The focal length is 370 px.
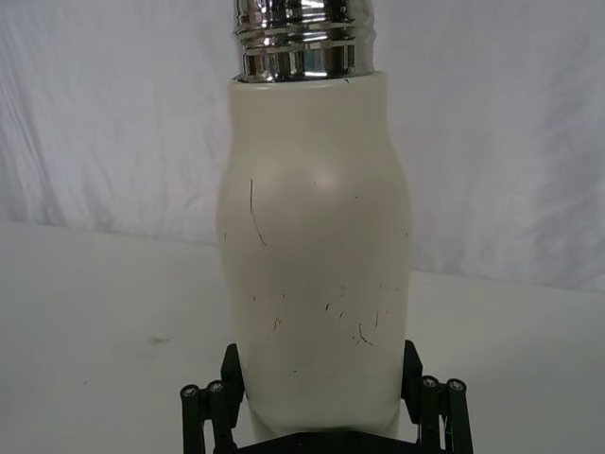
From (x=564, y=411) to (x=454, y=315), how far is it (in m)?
0.11

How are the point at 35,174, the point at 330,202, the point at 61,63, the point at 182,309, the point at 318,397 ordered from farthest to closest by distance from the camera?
1. the point at 35,174
2. the point at 61,63
3. the point at 182,309
4. the point at 318,397
5. the point at 330,202

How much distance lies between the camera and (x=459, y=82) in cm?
35.7

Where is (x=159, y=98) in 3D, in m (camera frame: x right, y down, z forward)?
(-0.187, -0.172, 0.474)

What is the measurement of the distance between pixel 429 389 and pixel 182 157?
44.4 centimetres

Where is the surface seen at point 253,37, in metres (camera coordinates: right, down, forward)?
(-0.014, -0.055, 0.103)

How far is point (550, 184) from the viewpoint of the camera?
376 millimetres

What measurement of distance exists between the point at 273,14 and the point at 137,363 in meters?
0.28

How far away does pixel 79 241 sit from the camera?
19.84 inches

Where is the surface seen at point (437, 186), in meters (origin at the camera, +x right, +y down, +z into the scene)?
(0.144, -0.051, 0.407)

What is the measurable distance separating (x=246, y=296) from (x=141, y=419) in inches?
7.17

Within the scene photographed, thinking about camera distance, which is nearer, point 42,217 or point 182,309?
point 182,309

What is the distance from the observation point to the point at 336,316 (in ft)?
0.40

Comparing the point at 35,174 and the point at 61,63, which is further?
the point at 35,174

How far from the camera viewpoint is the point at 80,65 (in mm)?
494

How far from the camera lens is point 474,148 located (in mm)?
380

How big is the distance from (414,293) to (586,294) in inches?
6.11

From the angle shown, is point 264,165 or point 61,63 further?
point 61,63

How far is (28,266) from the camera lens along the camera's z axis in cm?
45.0

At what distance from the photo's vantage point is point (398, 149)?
1.313ft

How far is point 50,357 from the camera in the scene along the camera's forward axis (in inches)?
12.02

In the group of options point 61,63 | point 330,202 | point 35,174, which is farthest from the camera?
point 35,174

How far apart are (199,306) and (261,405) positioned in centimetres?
22.7
